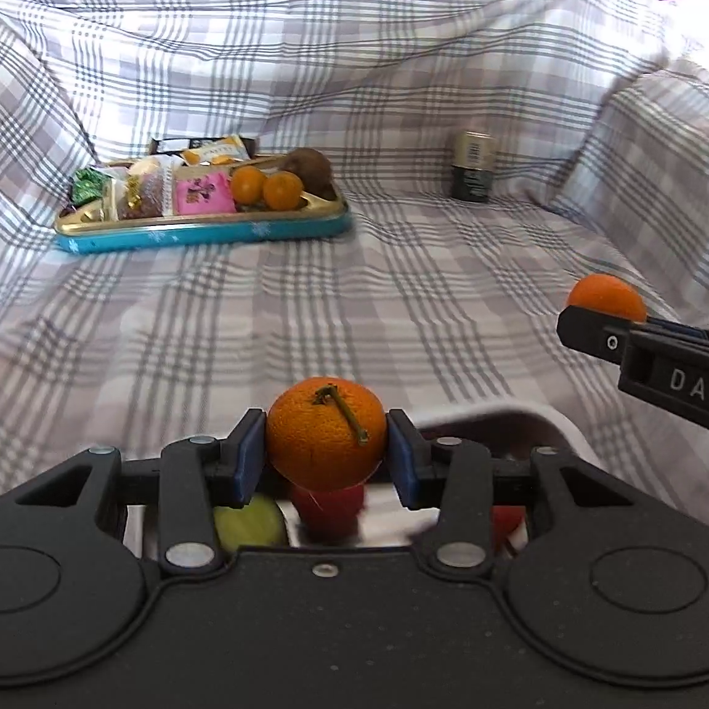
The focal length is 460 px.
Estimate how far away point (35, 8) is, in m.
0.396
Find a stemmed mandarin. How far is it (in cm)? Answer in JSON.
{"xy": [317, 441], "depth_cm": 12.6}
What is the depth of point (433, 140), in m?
0.570
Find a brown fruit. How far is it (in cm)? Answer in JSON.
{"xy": [311, 164], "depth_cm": 45.2}
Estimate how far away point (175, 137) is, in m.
0.547
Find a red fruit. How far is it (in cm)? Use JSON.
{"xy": [329, 512], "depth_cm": 20.2}
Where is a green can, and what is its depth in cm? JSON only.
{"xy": [474, 173], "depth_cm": 55.0}
